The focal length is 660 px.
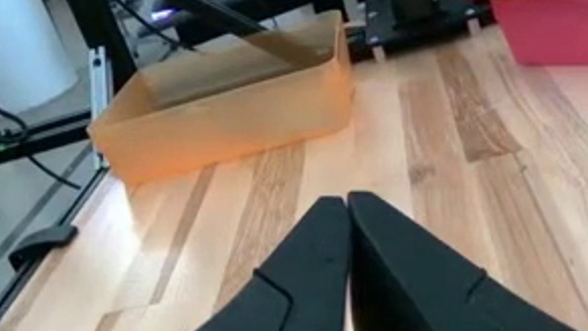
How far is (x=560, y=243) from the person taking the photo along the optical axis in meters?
0.378

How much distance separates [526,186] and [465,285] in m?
0.390

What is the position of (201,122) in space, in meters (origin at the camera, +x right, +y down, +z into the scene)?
(-0.088, -0.042, 0.618)

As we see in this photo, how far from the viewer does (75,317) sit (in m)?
0.476

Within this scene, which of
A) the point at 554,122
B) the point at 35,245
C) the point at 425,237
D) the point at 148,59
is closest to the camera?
the point at 425,237

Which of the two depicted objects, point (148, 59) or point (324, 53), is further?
point (148, 59)

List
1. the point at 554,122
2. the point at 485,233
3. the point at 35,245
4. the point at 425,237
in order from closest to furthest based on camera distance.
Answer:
the point at 425,237
the point at 485,233
the point at 554,122
the point at 35,245

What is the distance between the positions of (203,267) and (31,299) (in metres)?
0.149

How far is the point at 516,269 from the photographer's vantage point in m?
0.372

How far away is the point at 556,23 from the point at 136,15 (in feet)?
1.829

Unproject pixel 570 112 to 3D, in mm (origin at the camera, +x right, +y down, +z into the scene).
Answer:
(213, -42, 504)

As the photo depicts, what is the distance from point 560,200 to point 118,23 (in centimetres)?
56.3

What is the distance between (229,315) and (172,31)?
0.950 metres

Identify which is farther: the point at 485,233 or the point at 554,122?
the point at 554,122

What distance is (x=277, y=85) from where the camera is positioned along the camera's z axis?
0.597 metres

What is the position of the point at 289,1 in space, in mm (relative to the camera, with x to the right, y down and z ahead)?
(-7, -275, 1070)

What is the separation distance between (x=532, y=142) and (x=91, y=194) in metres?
0.436

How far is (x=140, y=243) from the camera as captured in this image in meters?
0.544

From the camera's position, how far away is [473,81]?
61.6 centimetres

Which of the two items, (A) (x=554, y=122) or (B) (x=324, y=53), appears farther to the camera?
(B) (x=324, y=53)

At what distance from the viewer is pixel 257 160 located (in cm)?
61.8

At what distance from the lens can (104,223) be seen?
603 millimetres

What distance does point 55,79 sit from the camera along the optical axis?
4.752m
